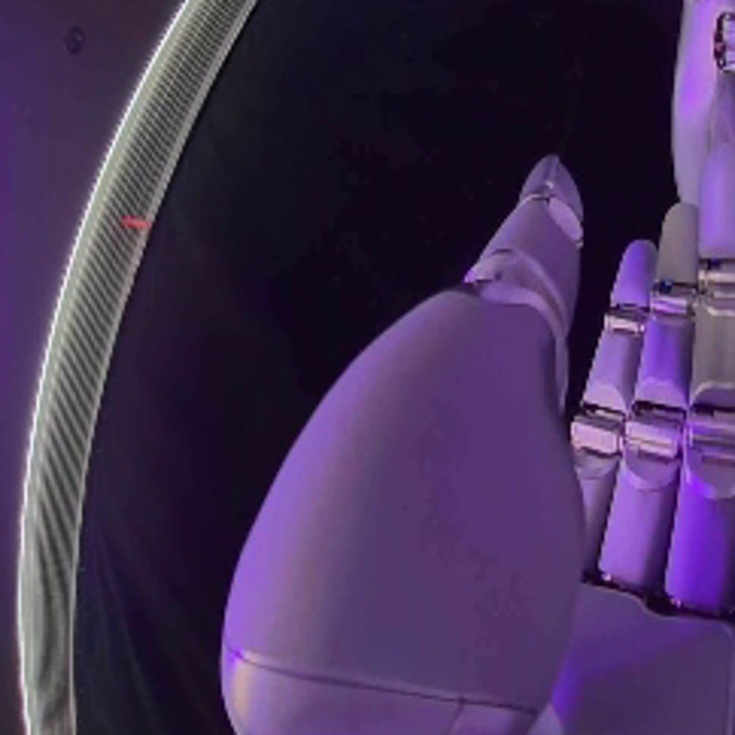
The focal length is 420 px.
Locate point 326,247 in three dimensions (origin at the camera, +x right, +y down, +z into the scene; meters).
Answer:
(-0.086, -0.187, 0.828)

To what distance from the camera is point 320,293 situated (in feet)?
2.657

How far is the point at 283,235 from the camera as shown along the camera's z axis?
905 mm

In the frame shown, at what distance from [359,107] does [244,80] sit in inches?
21.62

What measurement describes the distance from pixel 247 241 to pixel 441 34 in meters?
0.576

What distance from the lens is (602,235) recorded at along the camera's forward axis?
537 mm

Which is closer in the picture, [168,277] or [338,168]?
[338,168]

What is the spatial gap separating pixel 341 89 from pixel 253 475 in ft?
2.323

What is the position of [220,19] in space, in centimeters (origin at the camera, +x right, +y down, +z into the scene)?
(-59.2, -93.1, 127.4)

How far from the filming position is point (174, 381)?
1013mm

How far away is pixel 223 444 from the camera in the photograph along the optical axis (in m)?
0.878

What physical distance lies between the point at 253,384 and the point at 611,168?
2.431 ft

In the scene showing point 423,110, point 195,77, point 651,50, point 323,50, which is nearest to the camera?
point 651,50

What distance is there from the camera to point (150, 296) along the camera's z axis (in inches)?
45.97

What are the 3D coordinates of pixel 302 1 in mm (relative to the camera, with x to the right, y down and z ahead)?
(-280, -913, 1167)

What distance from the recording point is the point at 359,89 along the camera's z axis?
35.22 inches

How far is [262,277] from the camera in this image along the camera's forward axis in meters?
0.910

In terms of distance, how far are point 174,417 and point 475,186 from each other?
0.797 meters

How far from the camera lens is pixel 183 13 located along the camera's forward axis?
3.921 ft

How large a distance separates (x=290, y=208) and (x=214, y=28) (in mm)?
834

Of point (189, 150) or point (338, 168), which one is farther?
point (189, 150)

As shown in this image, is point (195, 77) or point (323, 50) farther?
point (195, 77)

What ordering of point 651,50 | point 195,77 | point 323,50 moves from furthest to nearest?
point 195,77 > point 323,50 > point 651,50
